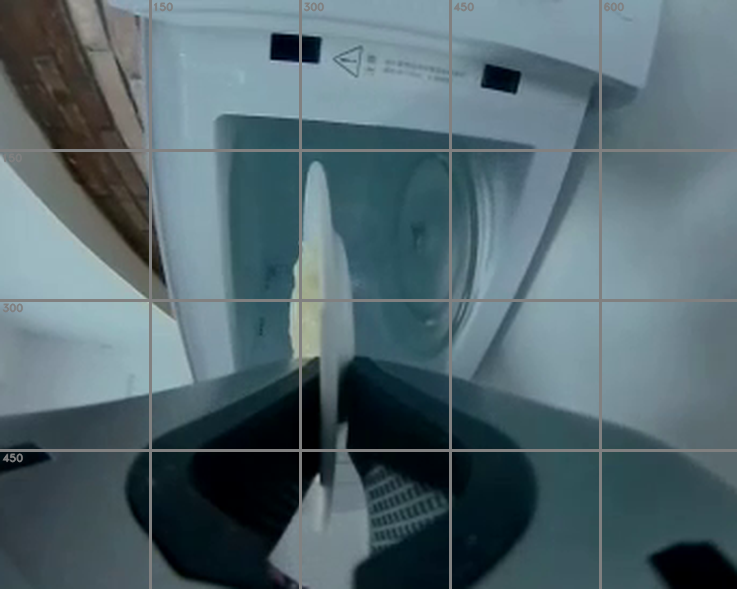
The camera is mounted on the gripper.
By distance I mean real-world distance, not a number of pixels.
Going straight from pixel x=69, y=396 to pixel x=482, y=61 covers 3369 mm.
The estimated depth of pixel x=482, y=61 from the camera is 128 mm.
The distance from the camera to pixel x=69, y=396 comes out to 2146 mm.
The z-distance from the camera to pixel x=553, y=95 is 146 mm.
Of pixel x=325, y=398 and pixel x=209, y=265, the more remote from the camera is pixel x=209, y=265.
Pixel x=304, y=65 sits 119 mm from the camera.
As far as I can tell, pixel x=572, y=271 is 203 mm from the camera.
